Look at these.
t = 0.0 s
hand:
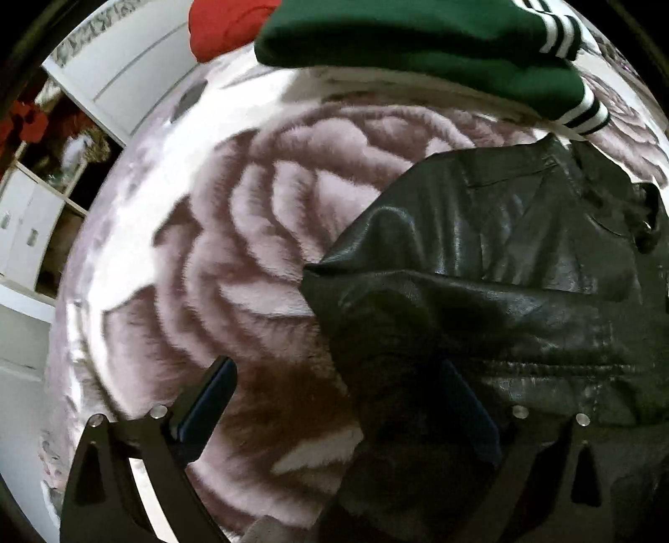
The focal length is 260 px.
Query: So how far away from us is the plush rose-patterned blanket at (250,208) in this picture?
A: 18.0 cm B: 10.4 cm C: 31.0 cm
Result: A
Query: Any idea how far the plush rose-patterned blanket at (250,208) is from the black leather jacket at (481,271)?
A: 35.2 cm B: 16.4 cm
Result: B
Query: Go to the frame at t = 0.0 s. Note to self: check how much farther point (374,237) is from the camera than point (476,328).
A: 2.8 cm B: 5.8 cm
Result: A
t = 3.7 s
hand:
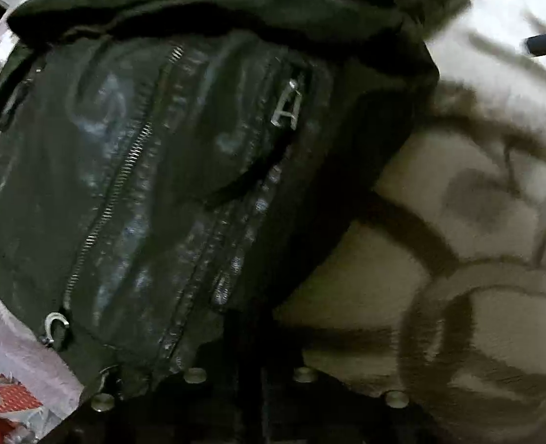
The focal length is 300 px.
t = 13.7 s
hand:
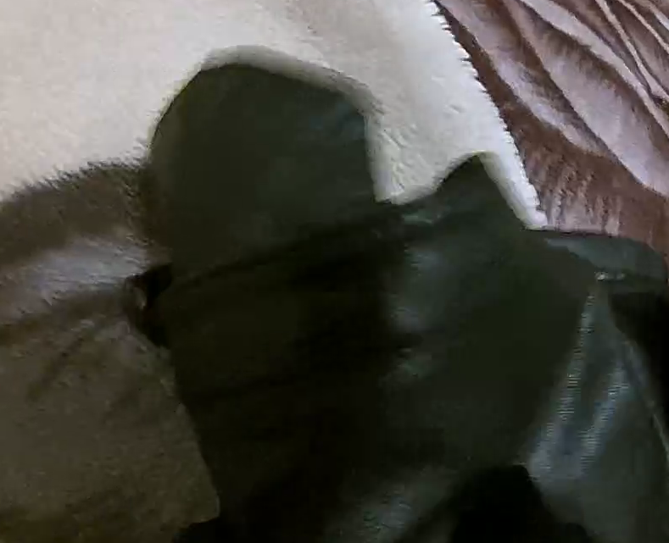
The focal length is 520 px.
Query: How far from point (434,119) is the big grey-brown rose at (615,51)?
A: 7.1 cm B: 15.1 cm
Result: B
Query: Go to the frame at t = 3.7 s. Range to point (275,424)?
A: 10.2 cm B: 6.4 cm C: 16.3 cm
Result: B
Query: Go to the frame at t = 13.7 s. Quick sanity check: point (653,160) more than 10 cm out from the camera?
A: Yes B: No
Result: A
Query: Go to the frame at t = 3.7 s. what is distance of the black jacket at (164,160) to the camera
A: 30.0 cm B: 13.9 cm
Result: B
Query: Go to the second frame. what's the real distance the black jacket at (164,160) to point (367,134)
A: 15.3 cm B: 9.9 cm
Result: B
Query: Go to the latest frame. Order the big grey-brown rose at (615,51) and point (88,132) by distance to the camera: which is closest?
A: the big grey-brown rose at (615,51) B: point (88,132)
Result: B
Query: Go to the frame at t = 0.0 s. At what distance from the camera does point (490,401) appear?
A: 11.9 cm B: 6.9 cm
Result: B
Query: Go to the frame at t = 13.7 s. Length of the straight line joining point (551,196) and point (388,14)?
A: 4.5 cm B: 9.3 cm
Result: B
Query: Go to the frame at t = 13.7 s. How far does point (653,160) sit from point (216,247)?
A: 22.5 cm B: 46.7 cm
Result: A
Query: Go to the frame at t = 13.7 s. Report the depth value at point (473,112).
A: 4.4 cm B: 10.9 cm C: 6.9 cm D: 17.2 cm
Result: D
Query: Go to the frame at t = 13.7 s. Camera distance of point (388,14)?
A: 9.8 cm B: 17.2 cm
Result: B
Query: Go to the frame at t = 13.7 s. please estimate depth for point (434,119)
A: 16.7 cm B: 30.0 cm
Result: A
